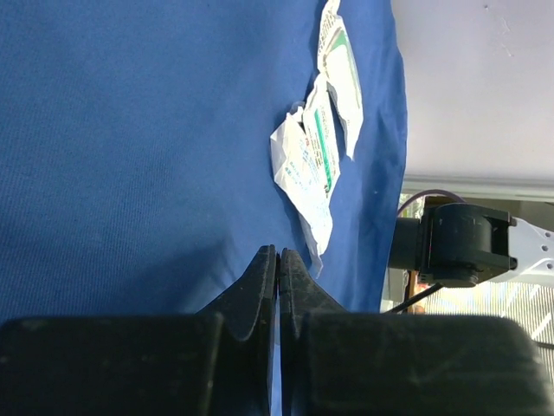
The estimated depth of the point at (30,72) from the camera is 7.3 cm.
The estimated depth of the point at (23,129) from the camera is 7.3 cm.
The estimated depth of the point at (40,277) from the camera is 7.8 cm.
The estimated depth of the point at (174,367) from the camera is 3.1 cm.
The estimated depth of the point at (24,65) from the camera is 7.2 cm.
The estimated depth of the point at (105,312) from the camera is 9.3 cm.
